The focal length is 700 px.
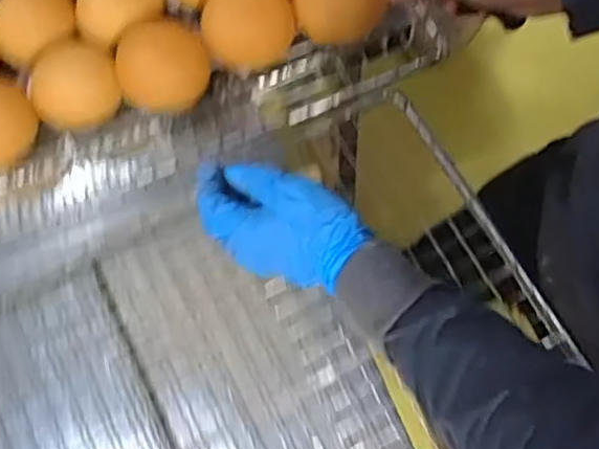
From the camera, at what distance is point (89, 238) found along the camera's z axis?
583 millimetres

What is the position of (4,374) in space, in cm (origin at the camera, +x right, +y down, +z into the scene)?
(-23.9, 12.0, 56.7)

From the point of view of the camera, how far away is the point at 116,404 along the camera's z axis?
0.541m

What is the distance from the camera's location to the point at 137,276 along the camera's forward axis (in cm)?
55.7

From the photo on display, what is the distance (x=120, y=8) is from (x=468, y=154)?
88.0cm

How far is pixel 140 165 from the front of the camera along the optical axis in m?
0.589

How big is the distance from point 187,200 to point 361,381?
20.4 cm

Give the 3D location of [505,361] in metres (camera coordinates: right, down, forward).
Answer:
(0.117, 0.078, 0.410)

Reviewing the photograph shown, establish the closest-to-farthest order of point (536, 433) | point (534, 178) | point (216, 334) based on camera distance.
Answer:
1. point (536, 433)
2. point (216, 334)
3. point (534, 178)

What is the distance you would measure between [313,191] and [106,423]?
0.246 m

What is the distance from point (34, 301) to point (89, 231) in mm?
72

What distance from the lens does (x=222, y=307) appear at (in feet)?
1.791

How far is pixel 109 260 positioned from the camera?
57.0cm

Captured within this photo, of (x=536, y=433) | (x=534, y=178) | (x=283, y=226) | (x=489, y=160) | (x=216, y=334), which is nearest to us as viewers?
(x=536, y=433)

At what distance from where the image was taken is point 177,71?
563 millimetres

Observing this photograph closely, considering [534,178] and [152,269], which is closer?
[152,269]

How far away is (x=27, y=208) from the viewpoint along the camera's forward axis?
0.589 m

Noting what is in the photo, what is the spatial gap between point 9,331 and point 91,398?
0.092 m

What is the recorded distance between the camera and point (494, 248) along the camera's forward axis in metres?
0.534

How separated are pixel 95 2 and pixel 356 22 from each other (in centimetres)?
22.1

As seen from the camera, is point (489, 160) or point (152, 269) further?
point (489, 160)

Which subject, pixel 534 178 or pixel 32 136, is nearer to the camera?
pixel 32 136

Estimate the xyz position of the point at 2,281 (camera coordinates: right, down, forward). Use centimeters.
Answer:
(-24.9, 4.6, 57.9)
